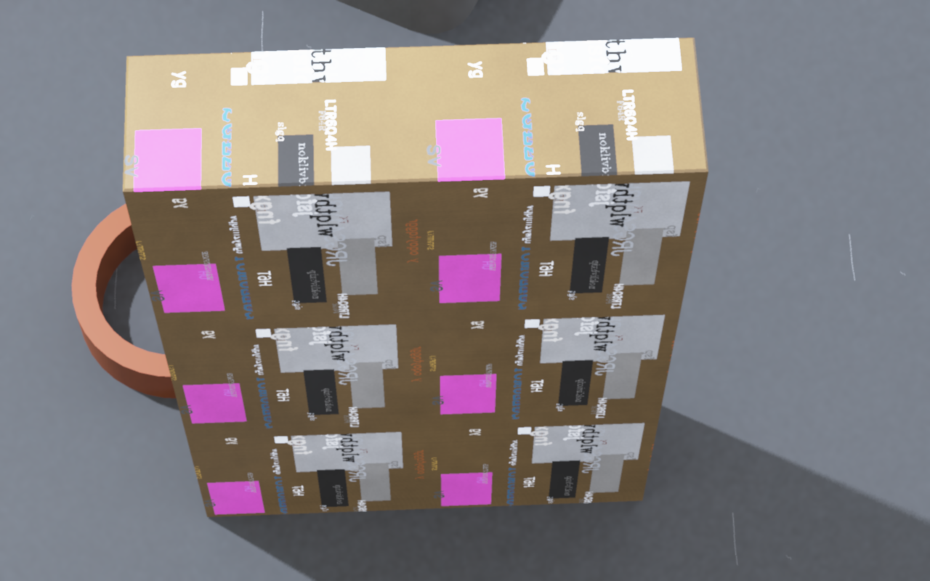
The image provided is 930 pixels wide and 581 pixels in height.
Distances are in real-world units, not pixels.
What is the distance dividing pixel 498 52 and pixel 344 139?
63 mm

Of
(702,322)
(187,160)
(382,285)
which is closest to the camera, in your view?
(187,160)

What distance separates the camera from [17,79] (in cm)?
113.8

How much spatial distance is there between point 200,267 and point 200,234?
2.4 centimetres

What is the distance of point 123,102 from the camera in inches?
44.58

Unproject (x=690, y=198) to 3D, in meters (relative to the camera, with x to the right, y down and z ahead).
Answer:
(0.078, -0.032, 0.787)

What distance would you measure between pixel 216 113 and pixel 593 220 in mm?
136

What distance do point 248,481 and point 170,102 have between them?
261mm

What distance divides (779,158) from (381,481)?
10.55 inches

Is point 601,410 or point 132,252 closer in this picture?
point 601,410

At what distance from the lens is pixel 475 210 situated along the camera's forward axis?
0.788 meters

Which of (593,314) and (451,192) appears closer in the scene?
(451,192)

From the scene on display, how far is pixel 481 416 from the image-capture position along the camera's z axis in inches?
37.21

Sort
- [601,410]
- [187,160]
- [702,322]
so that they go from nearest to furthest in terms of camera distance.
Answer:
[187,160]
[601,410]
[702,322]

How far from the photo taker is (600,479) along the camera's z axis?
1.012 m

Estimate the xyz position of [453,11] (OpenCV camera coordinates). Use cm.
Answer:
(-0.6, -13.9, 114.0)

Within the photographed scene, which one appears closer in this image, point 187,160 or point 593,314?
point 187,160

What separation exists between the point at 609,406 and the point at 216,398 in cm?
16.1

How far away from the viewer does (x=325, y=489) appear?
100.8 cm

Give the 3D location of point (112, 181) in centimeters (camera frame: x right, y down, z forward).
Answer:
(-17.1, -5.3, 111.2)

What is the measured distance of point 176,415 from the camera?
1056 mm

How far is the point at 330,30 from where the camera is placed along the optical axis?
115.2cm

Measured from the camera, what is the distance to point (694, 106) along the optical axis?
78.2cm
